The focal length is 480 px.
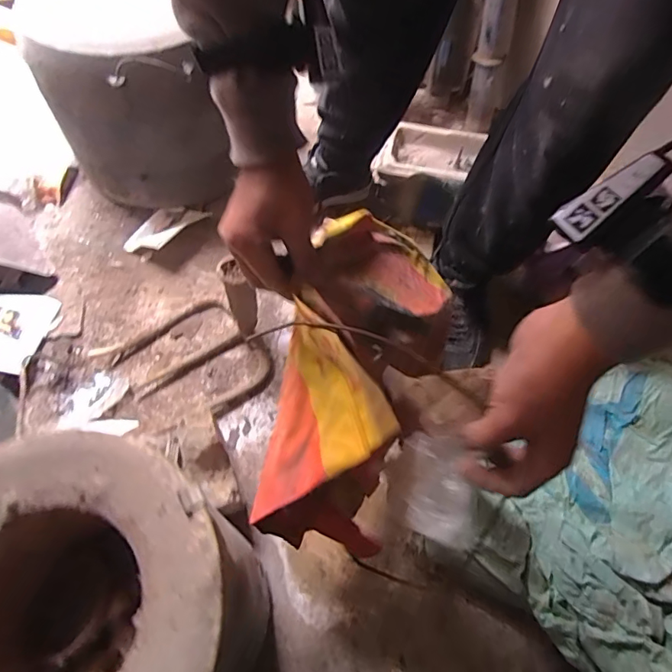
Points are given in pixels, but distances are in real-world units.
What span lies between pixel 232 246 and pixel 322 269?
0.095 metres

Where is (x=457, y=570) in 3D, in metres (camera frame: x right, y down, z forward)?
(0.160, 0.302, 0.654)

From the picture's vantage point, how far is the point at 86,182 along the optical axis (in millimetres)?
993

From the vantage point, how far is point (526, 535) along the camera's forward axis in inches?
24.36

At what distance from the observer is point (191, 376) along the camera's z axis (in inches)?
31.74

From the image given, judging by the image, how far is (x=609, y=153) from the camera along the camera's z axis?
18.54 inches

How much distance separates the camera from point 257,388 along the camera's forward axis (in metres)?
0.797

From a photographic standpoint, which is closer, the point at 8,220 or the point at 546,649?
the point at 546,649

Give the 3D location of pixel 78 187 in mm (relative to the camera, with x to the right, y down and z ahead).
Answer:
(-527, -309, 991)

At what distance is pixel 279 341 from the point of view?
820mm

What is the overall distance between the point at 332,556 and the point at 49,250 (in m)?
0.748

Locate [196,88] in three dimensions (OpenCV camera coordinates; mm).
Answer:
(-224, -400, 752)

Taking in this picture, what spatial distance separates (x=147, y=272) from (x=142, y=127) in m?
0.257

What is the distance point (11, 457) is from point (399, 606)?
507 millimetres

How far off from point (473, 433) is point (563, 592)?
33.3 cm

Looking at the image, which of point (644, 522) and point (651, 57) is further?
point (644, 522)

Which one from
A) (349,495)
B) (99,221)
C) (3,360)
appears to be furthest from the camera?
(99,221)

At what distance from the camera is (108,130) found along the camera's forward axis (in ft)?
2.615

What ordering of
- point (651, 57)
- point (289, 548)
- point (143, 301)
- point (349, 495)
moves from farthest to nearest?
point (143, 301) → point (289, 548) → point (349, 495) → point (651, 57)

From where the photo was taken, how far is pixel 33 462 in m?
0.348

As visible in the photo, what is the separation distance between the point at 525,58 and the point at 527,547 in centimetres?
91.6

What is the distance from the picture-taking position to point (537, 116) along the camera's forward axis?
456mm
